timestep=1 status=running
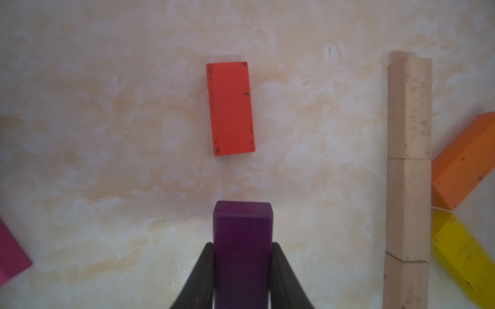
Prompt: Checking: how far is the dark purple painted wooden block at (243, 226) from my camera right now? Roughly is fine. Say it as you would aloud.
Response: Eight centimetres.

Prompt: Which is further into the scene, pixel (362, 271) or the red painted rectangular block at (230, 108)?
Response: Pixel (362, 271).

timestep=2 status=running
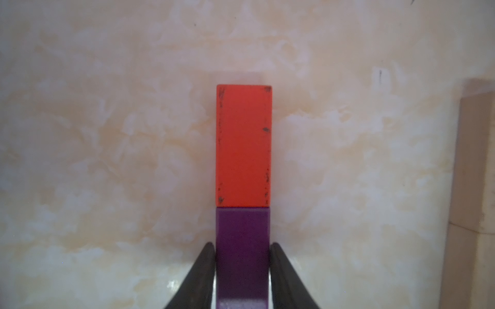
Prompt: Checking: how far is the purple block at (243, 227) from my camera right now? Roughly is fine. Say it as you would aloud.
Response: Nine centimetres.

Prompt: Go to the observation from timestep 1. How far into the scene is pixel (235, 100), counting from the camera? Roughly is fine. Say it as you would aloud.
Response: Twelve centimetres.

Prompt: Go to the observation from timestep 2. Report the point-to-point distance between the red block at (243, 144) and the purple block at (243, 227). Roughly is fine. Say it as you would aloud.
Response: Four centimetres.

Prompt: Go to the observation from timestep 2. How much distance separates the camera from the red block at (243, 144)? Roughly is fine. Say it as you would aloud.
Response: Nine centimetres.

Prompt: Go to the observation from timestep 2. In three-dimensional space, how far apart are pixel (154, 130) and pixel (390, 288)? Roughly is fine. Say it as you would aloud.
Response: Eighteen centimetres.

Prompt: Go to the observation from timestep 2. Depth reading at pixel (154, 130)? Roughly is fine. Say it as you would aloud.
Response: Ten centimetres.

